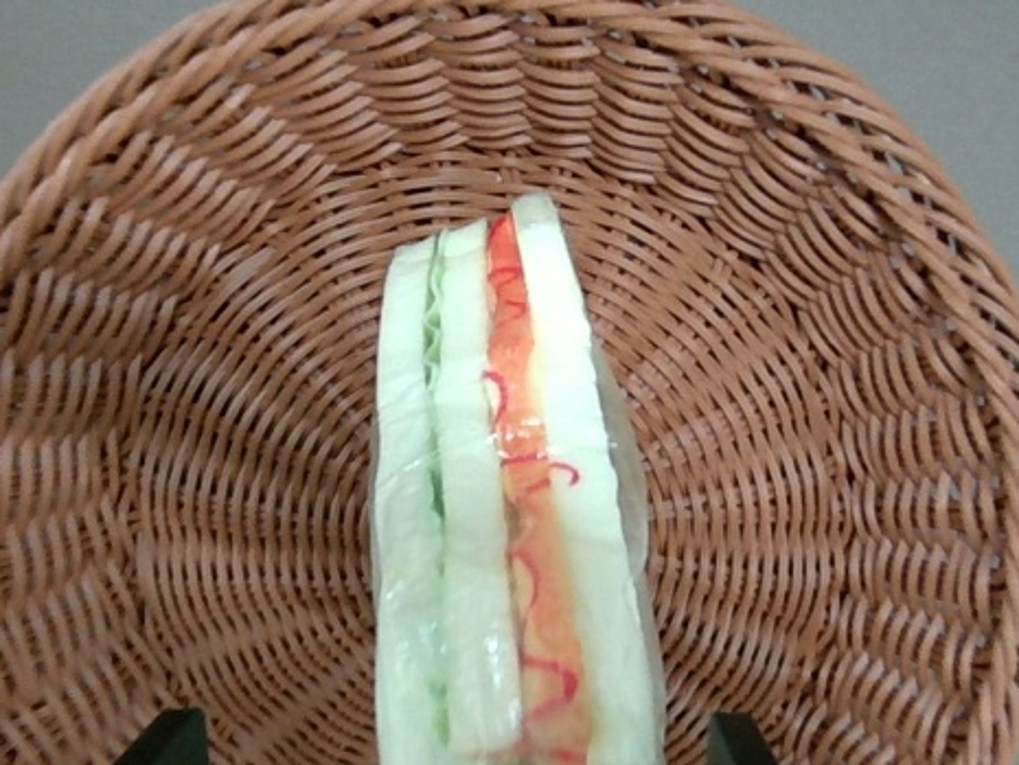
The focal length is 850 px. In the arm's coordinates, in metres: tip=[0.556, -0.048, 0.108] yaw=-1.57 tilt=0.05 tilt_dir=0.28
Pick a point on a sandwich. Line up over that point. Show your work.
Sandwich: at (511, 577)
Going straight down, the gripper lands at: (464, 726)
Error right in the picture: about 0.009 m
Error up in the picture: about 0.032 m
Picture right, in the arm's axes = (cos(yaw), sin(yaw)) = (cos(-1.57), sin(-1.57)) = (0.001, -1.000)
Picture up, in the arm's axes = (-sin(yaw), cos(yaw)) = (1.000, 0.001)
Move = error right * picture right + error up * picture up = 0.009 * (0.001, -1.000) + 0.032 * (1.000, 0.001) = (0.032, -0.009) m
Target = tip + move = (0.556, -0.048) + (0.032, -0.009) = (0.588, -0.057) m
Distance to move = sqrt(0.032^2 + (-0.009)^2) = 0.033 m
Lined up to begin with (within 0.02 m)? 0.033 >= 0.02, so no
